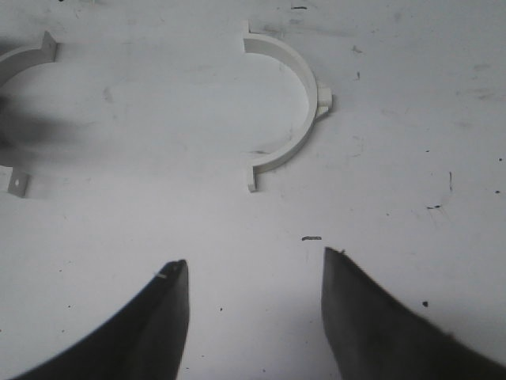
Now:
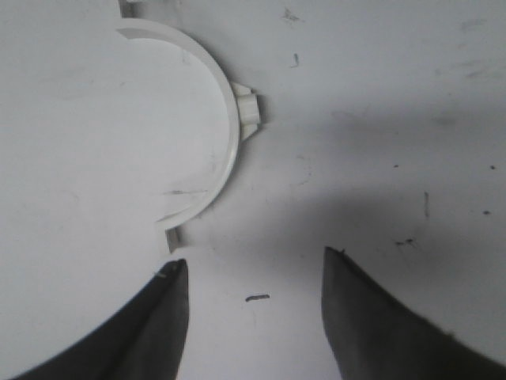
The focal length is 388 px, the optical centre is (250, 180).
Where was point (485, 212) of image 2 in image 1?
[497, 191]
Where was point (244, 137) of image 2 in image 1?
[318, 115]
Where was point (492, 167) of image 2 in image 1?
[500, 159]
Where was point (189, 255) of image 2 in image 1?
[261, 198]
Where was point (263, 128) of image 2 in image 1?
[329, 116]
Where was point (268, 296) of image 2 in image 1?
[320, 238]
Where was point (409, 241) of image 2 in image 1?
[437, 207]
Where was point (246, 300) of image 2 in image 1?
[302, 239]
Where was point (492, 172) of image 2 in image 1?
[500, 163]
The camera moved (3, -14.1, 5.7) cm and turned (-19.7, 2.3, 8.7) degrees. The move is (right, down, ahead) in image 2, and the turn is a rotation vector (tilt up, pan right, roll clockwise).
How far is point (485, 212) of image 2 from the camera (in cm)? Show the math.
Same point in image 1: (497, 191)
Lens distortion: small
With the camera's turn undone = (497, 191) rotated by (19.7, -2.3, -8.7) degrees = (480, 16)
Parallax in y = 16 − 212 = -196 px
Pixels from centre = 16 − 180 = -164 px
Depth = (focal length × move down − pixels from centre × move ahead) / parallax = (388 × (-14.1) − (-164) × 5.7) / (-196) = (-5470.8 − (-934.8)) / (-196) = -4536 / (-196) = 23.1 cm
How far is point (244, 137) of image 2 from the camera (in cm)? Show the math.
Same point in image 1: (318, 115)
Lens distortion: small
With the camera's turn undone = (318, 115) rotated by (19.7, -2.3, -8.7) degrees = (287, -46)
Parallax in y = -46 − 137 = -183 px
Pixels from centre = -46 − 180 = -226 px
Depth = (focal length × move down − pixels from centre × move ahead) / parallax = (388 × (-14.1) − (-226) × 5.7) / (-183) = (-5470.8 − (-1288.2)) / (-183) = -4182.6 / (-183) = 22.9 cm
